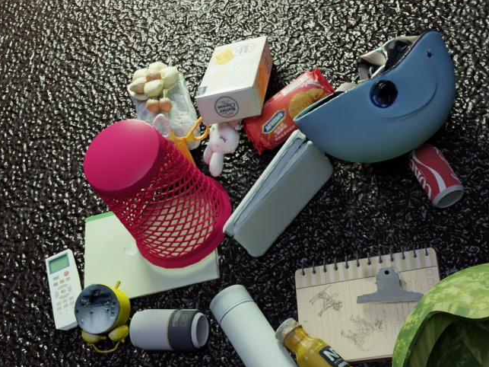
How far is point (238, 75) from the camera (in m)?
1.217
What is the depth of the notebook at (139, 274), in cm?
123.1
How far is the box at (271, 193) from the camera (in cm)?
114.3
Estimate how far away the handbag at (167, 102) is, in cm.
128.1
